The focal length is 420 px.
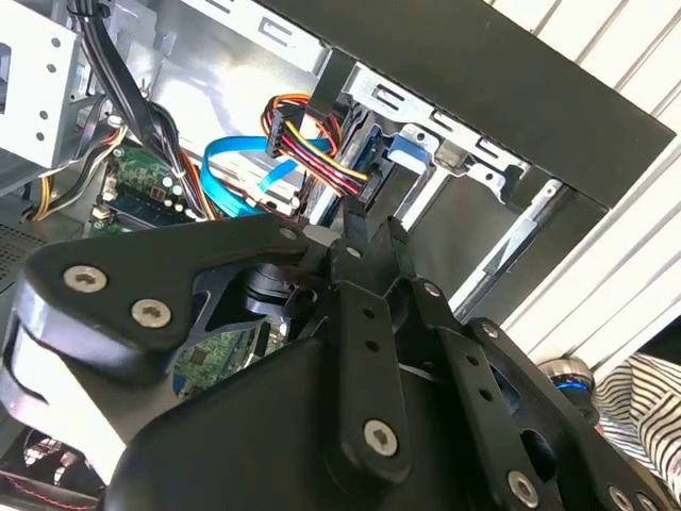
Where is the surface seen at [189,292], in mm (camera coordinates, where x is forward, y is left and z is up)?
(81, 29, -8)

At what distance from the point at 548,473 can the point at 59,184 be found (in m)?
0.395

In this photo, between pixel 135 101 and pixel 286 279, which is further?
pixel 135 101

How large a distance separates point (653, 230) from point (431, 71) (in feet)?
1.092

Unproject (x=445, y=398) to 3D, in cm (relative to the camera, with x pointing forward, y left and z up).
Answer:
(9.1, -2.3, -3.2)

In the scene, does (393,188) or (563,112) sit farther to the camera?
(393,188)

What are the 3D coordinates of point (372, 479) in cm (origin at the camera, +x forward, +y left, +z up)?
(6.0, -0.5, -3.3)

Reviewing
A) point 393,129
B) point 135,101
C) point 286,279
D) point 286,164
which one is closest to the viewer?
point 286,279

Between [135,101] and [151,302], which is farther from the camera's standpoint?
[135,101]

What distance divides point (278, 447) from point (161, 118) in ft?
0.812

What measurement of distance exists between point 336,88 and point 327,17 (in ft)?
0.080

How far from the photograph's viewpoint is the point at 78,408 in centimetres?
6.8

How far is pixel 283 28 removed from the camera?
5.79 inches

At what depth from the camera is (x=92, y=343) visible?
66 millimetres

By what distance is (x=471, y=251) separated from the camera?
23.8cm

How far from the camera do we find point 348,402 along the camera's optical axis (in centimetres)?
6.8

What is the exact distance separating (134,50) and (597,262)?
410mm

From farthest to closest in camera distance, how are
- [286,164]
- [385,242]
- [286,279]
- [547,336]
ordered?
[547,336] > [286,164] > [385,242] > [286,279]

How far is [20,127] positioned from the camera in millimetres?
174

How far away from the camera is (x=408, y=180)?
193 mm

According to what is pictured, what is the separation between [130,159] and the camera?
1.093 ft

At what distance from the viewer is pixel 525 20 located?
0.971ft
